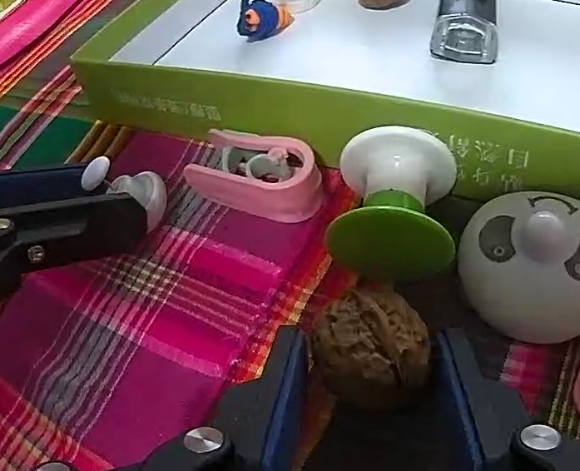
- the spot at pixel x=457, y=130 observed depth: 130mm
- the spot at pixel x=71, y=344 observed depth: 155mm
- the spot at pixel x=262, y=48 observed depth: 231mm
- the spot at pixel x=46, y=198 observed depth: 167mm
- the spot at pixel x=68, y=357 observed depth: 152mm
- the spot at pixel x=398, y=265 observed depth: 133mm
